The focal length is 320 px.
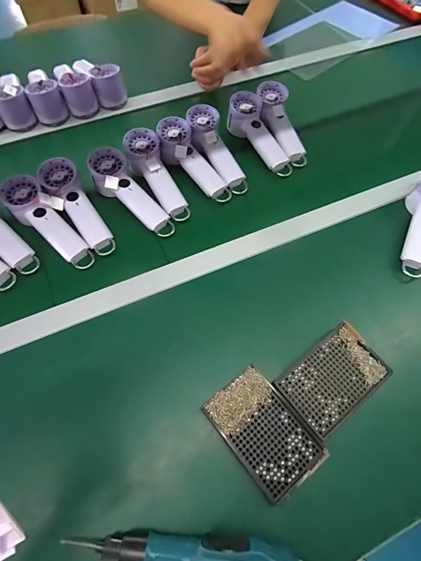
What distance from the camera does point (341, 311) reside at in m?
0.57

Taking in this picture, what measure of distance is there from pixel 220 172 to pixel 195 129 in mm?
98

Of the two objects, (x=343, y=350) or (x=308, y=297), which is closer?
(x=343, y=350)

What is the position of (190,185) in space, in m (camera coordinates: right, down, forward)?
(-0.038, -0.175, 0.585)

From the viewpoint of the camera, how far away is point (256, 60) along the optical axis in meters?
0.67

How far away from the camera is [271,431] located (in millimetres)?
394

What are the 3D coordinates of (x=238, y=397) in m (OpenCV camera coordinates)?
(0.035, 0.148, 0.399)

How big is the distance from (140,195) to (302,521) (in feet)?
2.39

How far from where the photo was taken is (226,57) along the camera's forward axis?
0.58m

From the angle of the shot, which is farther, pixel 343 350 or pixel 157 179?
pixel 157 179

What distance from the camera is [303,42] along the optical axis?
3.276 ft

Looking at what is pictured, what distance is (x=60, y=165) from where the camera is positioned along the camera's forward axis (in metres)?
0.55

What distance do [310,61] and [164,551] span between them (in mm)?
1022

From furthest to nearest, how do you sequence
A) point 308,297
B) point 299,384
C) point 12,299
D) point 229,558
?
point 308,297
point 12,299
point 299,384
point 229,558

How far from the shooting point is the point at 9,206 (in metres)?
0.52

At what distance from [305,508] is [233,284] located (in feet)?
1.68

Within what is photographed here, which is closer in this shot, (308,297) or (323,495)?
(308,297)

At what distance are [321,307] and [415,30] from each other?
34.55 inches

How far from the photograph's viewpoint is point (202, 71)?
0.66 metres

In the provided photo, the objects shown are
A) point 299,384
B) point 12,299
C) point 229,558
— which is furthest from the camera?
point 12,299

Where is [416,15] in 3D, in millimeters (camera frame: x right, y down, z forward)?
(584, -750, 897)

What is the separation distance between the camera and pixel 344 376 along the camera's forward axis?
42.8cm

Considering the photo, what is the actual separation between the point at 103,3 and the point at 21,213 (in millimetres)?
2310
